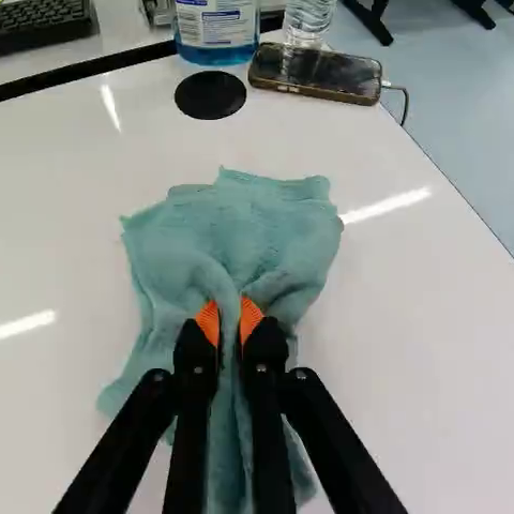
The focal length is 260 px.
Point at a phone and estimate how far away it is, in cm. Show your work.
Pixel: (330, 75)
Opposite edges: (252, 62), (380, 84)
Size in pixels = √((380 − 252)² + (84 − 62)²) = 130 px
True size ≈ 16.1 cm
Distance = focal length × true size ÷ size in pixels = 260 × 16.1 ÷ 130 = 32.2 cm
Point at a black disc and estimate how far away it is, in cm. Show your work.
Pixel: (209, 95)
Opposite edges: (175, 95), (245, 95)
Size in pixels = 245 − 175 = 70 px
True size ≈ 8.8 cm
Distance = focal length × true size ÷ size in pixels = 260 × 8.8 ÷ 70 = 32.7 cm
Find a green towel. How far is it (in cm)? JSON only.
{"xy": [246, 235], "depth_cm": 17.5}
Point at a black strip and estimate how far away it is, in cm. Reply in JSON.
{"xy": [271, 21], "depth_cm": 37.2}
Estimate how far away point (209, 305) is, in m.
0.146
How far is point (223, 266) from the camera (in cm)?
16.4
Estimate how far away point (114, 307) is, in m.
0.219
